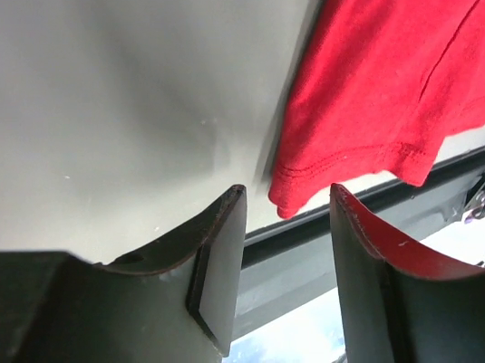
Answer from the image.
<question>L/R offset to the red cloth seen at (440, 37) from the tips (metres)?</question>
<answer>Something like 0.073 metres to the right.</answer>
